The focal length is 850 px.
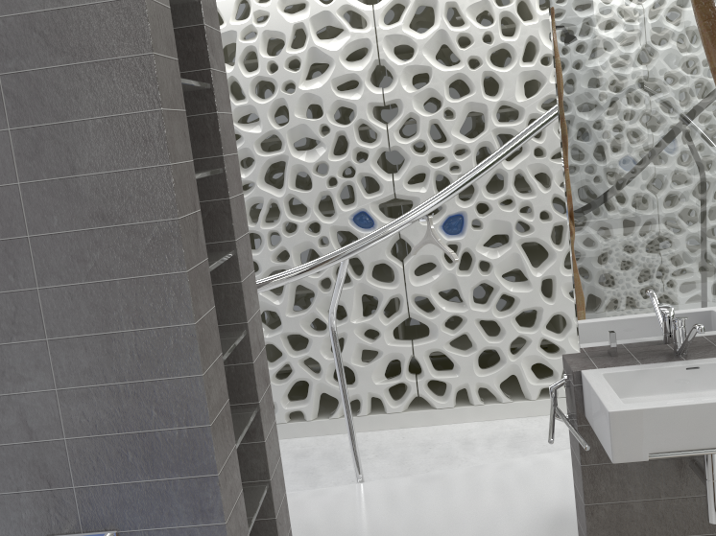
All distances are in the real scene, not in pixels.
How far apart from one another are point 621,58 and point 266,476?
1.74 m

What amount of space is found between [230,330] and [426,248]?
2479mm

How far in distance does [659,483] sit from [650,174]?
38.7 inches

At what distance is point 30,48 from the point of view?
2.04 m

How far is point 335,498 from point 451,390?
1.40 metres

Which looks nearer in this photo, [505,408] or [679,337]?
[679,337]

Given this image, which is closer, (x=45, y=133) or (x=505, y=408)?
(x=45, y=133)

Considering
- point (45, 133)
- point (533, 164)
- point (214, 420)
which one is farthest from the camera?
point (533, 164)

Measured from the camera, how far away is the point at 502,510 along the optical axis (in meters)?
3.67

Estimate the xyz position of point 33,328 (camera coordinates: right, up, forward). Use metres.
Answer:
(-0.83, -0.15, 2.15)

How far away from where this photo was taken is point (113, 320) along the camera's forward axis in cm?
214

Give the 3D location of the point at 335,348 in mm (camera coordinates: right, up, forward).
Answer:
(-113, -400, 4234)

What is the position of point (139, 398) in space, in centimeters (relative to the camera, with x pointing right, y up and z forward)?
(-56, -33, 217)

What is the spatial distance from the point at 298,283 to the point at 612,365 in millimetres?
2751

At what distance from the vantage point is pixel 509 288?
16.6 ft

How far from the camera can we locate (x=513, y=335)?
16.7 ft

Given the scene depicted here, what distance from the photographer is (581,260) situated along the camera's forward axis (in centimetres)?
275

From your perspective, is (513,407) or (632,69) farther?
(513,407)

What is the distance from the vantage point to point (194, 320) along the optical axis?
212 cm

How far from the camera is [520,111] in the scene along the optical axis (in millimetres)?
4909

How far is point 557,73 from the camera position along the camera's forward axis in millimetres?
2659

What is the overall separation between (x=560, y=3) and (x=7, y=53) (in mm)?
1612

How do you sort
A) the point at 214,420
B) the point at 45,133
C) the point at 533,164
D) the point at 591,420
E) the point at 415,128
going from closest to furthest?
the point at 45,133
the point at 214,420
the point at 591,420
the point at 533,164
the point at 415,128
